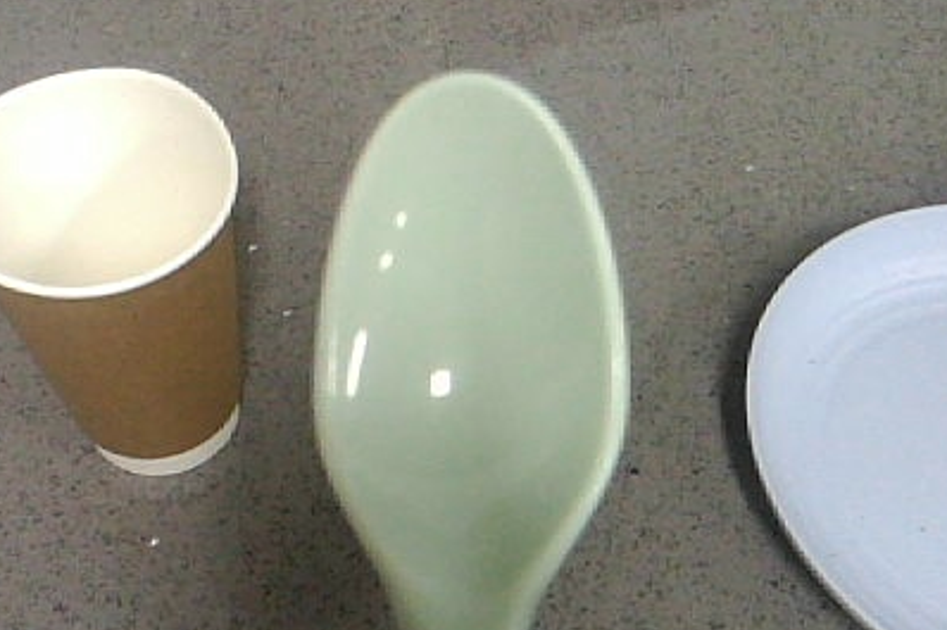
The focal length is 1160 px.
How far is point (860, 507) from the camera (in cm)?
43.2
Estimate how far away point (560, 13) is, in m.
0.585
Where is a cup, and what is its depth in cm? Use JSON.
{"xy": [84, 191], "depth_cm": 39.3}
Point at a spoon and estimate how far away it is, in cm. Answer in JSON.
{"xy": [469, 353], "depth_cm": 12.5}
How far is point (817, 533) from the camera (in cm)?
41.7
